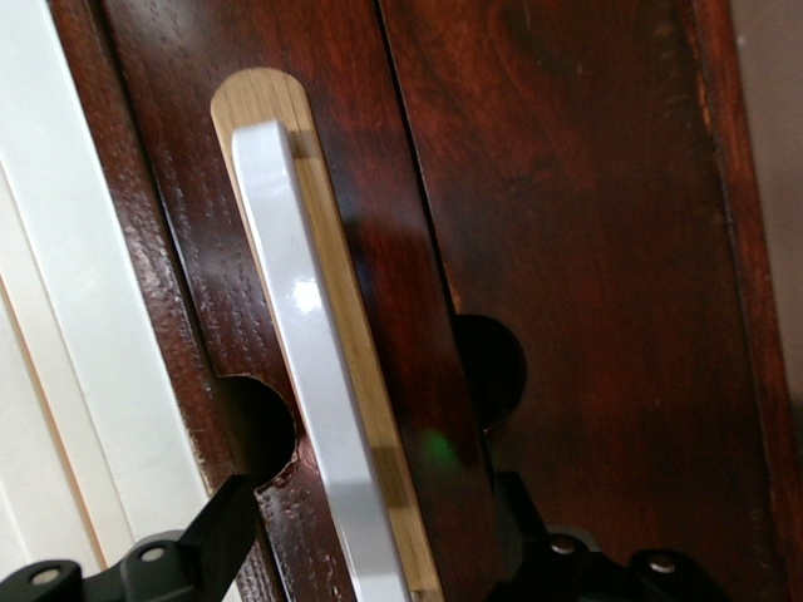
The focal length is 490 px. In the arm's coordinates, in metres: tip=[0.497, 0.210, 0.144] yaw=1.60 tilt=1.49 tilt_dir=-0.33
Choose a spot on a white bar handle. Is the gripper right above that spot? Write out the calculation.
White bar handle: at (315, 364)
Spot straight below the gripper: (462, 438)
Error right in the picture ≈ -0.032 m
Error up in the picture ≈ 0.042 m
Picture right, in the arm's axes = (cos(yaw), sin(yaw)) = (cos(1.60), sin(1.60)) = (-0.029, 1.000)
Picture up, in the arm's axes = (-sin(yaw), cos(yaw)) = (-1.000, -0.029)
Move = error right × picture right + error up × picture up = -0.032 × (-0.029, 1.000) + 0.042 × (-1.000, -0.029) = (-0.041, -0.033) m
Goal = tip + move = (0.497, 0.210) + (-0.041, -0.033) = (0.456, 0.177) m
Length of the move = √((-0.041)² + (-0.033)²) = 0.053 m
Lined up (within 0.02 m)? 0.053 ≥ 0.02, so no
